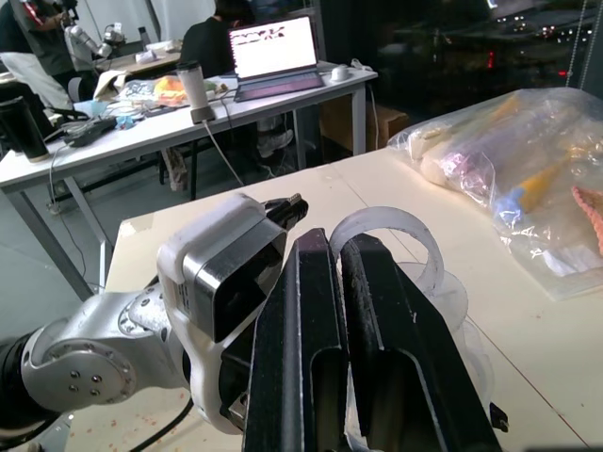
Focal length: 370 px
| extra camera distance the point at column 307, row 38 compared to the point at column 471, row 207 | 1039 millimetres. |
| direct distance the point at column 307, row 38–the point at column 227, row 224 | 1613 millimetres. |
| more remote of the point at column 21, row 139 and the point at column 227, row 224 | The point at column 21, row 139. |
